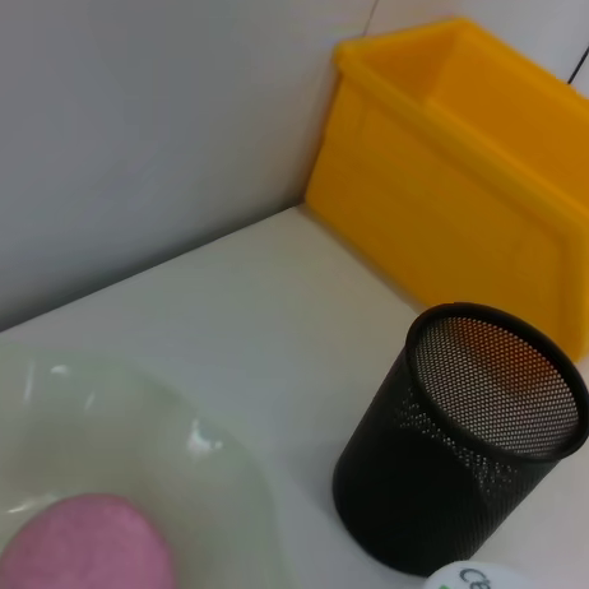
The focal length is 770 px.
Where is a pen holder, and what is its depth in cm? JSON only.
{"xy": [457, 476], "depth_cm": 31.7}
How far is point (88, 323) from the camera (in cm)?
42.1
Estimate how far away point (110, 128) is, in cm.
37.6
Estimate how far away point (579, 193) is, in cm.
53.2
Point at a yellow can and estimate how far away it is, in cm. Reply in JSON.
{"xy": [482, 194], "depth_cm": 43.7}
